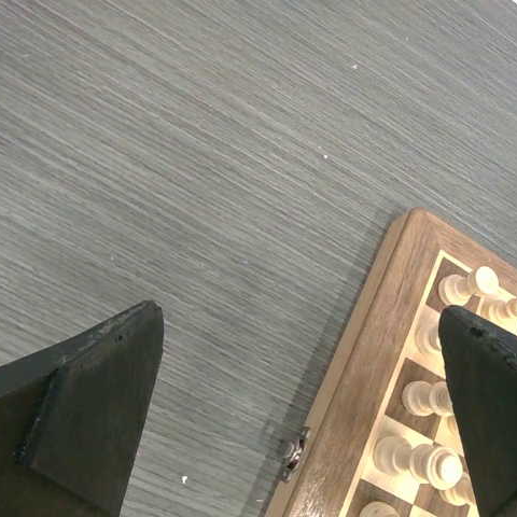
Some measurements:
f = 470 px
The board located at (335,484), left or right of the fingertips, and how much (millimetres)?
Right: 15mm.
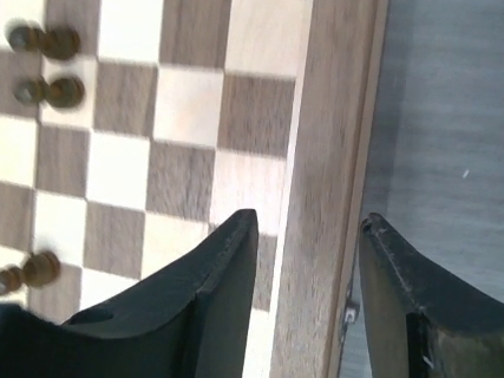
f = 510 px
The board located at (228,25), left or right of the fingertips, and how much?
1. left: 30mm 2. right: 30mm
1
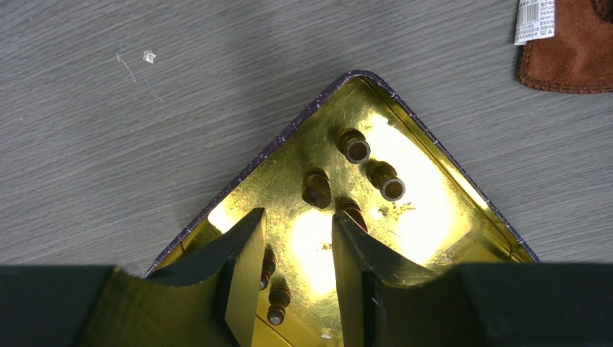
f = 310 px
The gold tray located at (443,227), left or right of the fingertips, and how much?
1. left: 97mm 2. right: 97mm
2
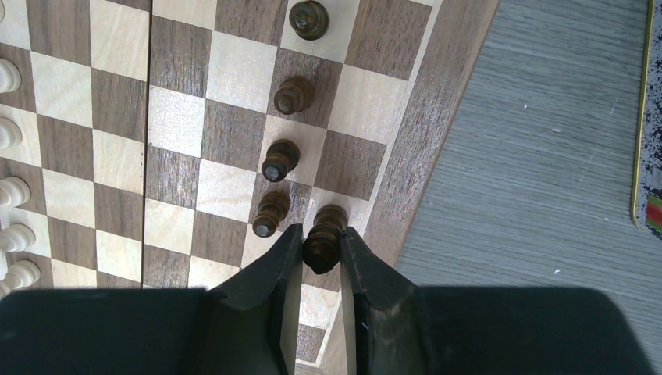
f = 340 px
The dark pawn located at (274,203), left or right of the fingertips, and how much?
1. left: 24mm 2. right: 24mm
1
